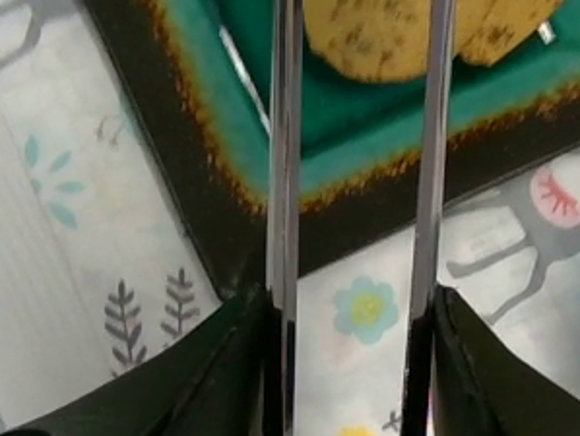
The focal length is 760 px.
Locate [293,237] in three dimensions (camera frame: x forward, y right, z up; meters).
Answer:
(0.290, 0.002, -0.007)

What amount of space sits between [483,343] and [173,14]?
22.6cm

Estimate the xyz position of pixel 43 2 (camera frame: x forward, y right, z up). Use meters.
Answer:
(0.316, -0.097, 0.086)

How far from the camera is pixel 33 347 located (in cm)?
31.5

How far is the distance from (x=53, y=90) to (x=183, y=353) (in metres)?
0.23

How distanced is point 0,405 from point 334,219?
0.501 ft

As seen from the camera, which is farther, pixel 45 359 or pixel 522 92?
pixel 45 359

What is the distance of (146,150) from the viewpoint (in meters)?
0.31

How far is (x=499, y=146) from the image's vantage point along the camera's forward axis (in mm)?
287

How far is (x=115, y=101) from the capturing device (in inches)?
12.35

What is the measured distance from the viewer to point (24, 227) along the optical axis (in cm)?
31.6

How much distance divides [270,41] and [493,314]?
0.465ft

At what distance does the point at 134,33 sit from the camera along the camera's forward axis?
0.30 m

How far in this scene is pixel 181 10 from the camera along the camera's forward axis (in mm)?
300

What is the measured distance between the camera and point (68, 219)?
1.031ft

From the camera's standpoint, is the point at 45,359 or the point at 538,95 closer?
the point at 538,95

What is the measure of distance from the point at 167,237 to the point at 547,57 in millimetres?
168

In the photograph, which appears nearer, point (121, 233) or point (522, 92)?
point (522, 92)

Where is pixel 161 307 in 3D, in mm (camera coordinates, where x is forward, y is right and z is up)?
(312, -50, -36)

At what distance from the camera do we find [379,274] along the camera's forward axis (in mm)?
306

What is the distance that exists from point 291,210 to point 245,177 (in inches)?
0.87
